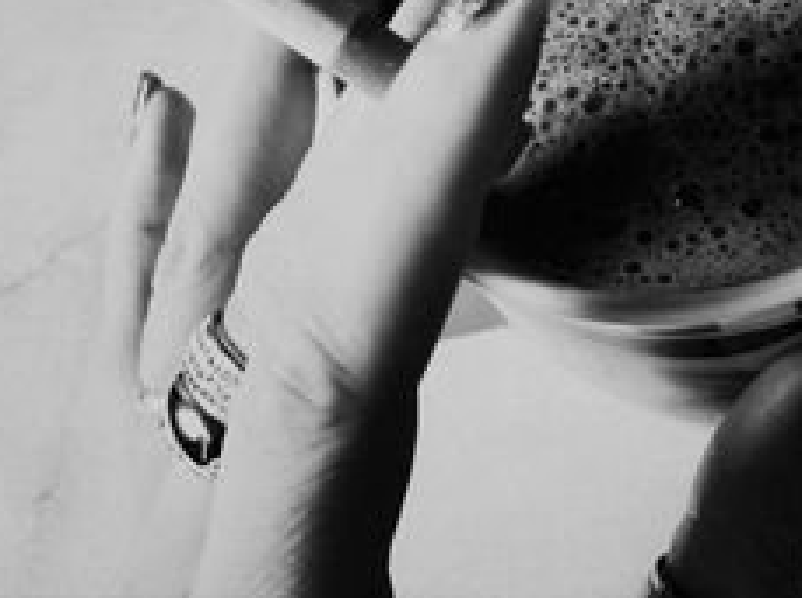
Input: depth from camera for the silver ring near 204,396
Output: Approximately 27.8 centimeters
Input: How long is the silver ring near 204,396?
Output: Approximately 2.1 centimeters
